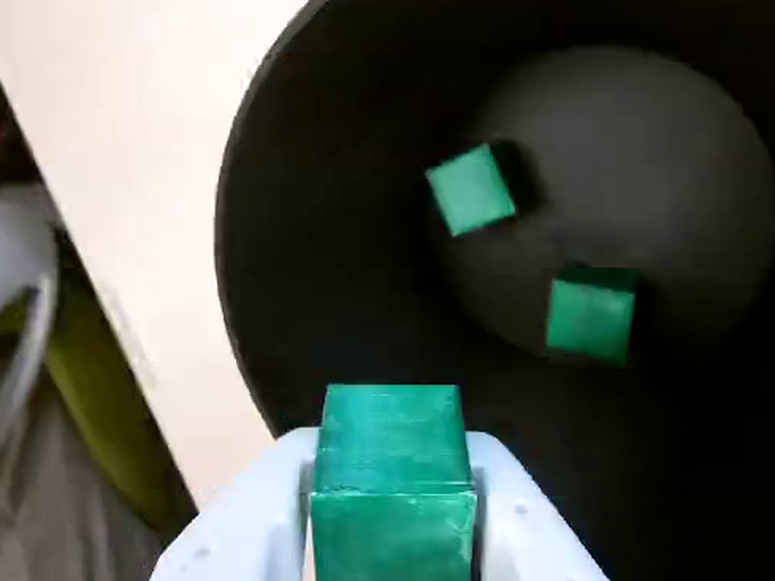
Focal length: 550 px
Shifting the black pot at pixel (706, 466) onto where the green cube at pixel (590, 296) is means going, along the camera's axes, 0.015 m left, 0.042 m up and 0.030 m forward.
Since the square-edged green block at pixel (469, 189) won't move, the green cube at pixel (590, 296) must go to the left in the image to meet it.
Looking at the image, the square-edged green block at pixel (469, 189) is positioned relative to the black pot at pixel (706, 466) in this vertical direction: up.
